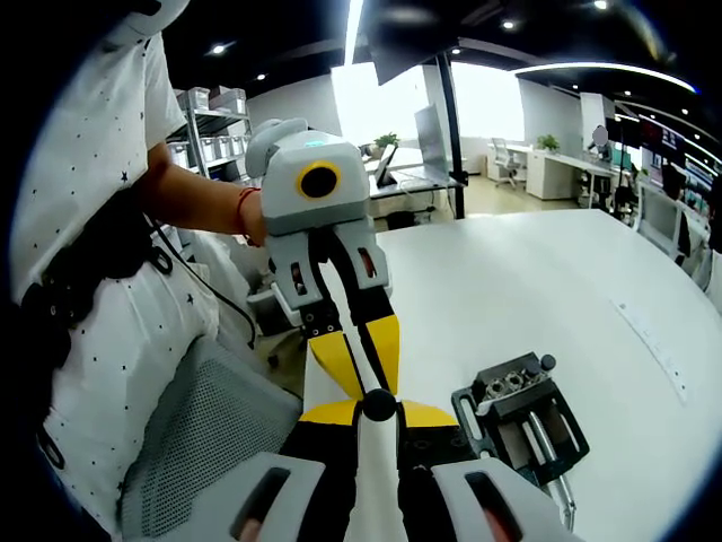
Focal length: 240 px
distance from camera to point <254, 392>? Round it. 0.24 m.
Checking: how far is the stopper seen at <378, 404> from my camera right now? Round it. 0.11 m.
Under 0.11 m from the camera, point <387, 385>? Nope.
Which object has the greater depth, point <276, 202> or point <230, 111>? Point <230, 111>.
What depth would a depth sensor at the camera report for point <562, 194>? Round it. 2.64 m.
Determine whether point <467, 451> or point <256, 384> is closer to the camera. Point <467, 451>.
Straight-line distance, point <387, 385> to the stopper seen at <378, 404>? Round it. 0.03 m.
